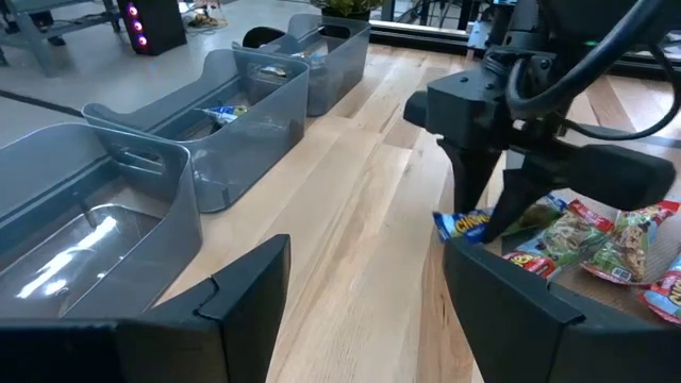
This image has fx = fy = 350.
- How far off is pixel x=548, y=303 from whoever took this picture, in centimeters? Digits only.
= 6.5
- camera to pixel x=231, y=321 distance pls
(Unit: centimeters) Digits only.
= 6.2
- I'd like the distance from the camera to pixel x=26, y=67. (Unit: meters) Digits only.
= 2.854
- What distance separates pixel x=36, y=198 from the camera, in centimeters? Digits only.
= 28.2
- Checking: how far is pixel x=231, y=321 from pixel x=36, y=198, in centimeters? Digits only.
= 32.1
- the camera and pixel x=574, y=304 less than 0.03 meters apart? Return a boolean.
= False
